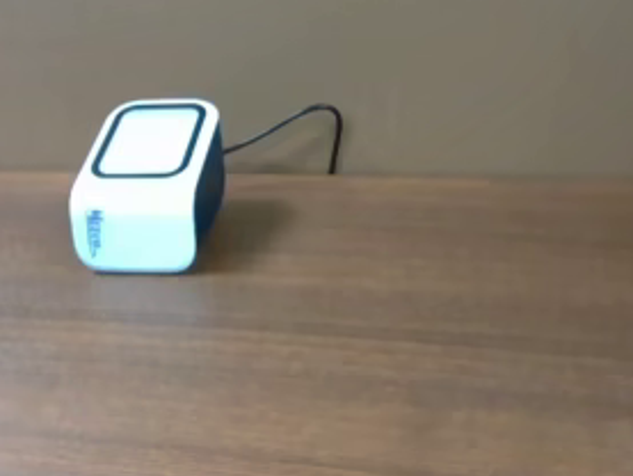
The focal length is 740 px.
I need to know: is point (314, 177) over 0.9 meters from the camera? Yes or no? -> no
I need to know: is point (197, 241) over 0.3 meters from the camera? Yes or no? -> yes
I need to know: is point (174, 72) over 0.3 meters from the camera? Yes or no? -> yes
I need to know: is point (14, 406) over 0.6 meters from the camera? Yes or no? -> no
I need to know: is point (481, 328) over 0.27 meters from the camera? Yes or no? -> yes
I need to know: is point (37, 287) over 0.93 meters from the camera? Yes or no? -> no
